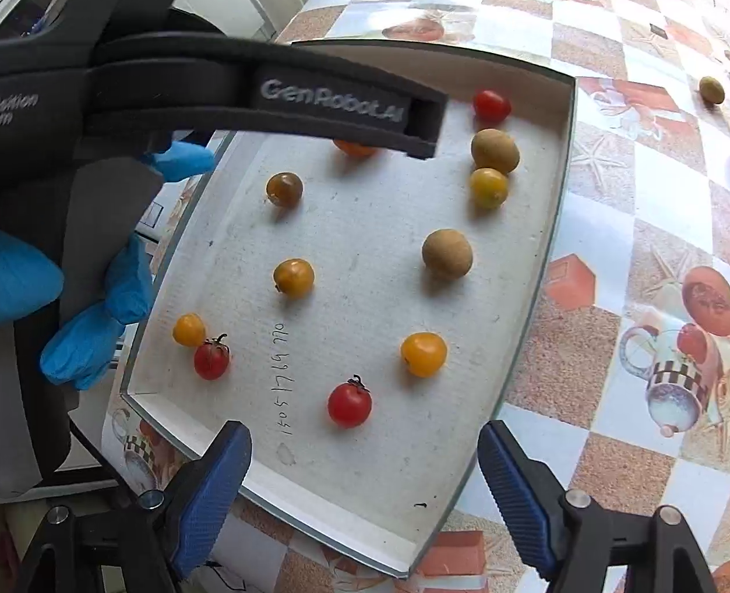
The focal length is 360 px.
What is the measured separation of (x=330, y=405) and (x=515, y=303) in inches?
4.24

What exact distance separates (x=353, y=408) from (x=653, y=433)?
16.7 centimetres

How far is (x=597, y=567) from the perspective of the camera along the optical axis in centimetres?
4.4

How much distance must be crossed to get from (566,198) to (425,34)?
18.6 centimetres

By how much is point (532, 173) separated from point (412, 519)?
8.10 inches

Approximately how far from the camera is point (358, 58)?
22.4cm

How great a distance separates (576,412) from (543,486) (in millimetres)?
104

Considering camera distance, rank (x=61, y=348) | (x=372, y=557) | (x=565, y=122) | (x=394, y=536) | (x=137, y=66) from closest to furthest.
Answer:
(x=137, y=66)
(x=61, y=348)
(x=372, y=557)
(x=394, y=536)
(x=565, y=122)

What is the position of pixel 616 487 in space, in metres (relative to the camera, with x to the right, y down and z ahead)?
(0.136, 0.098, 0.136)

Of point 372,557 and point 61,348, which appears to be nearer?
point 61,348

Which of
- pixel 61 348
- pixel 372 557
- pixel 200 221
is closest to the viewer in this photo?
pixel 61 348

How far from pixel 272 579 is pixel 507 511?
6.89 inches

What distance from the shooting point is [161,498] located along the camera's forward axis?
0.07 meters

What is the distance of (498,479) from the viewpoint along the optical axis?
0.09m

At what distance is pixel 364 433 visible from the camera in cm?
17.7

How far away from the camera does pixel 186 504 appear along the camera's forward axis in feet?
0.22

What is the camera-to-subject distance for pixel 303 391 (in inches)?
7.50

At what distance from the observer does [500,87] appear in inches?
7.76

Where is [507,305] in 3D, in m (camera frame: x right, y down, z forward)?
(0.073, 0.004, 0.174)

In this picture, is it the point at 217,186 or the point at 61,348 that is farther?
the point at 217,186

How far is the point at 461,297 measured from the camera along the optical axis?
181mm

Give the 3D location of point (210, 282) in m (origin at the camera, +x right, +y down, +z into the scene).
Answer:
(-0.105, -0.011, 0.228)

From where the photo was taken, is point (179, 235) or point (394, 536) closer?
point (394, 536)
